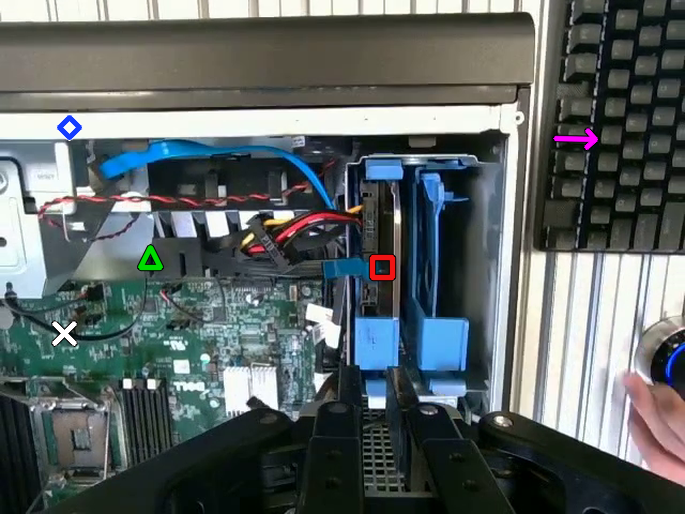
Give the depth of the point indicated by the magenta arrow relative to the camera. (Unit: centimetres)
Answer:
~30.4 cm
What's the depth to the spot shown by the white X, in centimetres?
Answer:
~33.4 cm
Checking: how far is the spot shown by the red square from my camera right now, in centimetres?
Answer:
~20.4 cm
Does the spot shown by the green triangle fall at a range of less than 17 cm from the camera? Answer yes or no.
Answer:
no
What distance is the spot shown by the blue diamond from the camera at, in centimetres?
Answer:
~17.7 cm
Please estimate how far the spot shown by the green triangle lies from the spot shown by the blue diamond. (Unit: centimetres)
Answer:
~10.4 cm
